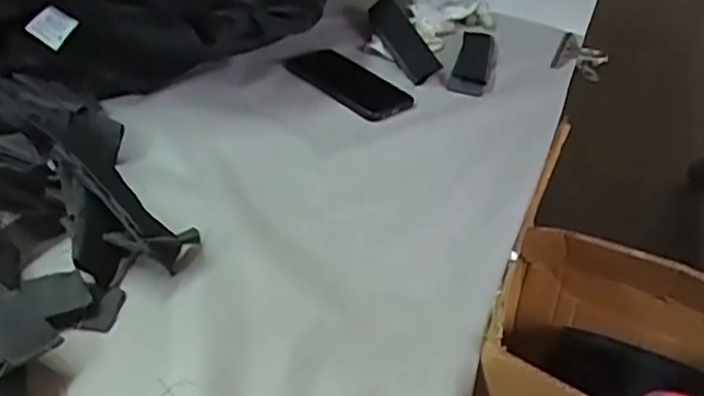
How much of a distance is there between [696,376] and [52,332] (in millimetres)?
897

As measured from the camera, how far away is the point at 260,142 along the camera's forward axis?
27.62 inches

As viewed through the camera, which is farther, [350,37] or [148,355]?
[350,37]

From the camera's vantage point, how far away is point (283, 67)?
84.0 centimetres

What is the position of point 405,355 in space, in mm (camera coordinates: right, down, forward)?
(41, 122, 533)

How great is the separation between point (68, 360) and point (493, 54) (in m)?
0.60

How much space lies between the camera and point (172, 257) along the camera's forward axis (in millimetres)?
545

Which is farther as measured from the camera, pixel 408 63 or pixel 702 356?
pixel 702 356

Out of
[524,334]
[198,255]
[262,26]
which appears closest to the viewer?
[198,255]

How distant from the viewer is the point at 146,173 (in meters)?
0.66

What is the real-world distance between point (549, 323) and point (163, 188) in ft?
2.31

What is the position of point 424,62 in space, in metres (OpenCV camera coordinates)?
(0.088, -0.165, 0.834)

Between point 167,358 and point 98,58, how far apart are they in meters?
0.38

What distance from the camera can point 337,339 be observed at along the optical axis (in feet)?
1.74

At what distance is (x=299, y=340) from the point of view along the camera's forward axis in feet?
1.71

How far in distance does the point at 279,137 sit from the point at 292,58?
7.13 inches

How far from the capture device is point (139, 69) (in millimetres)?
744

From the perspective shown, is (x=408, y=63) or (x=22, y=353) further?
(x=408, y=63)

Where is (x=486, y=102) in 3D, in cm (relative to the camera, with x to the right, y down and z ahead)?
(16.5, -11.7, 84.1)

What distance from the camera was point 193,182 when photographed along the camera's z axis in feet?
2.14

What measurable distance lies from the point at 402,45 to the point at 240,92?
0.22 metres

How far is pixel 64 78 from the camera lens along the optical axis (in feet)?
2.42

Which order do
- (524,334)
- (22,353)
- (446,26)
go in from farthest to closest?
(524,334) → (446,26) → (22,353)
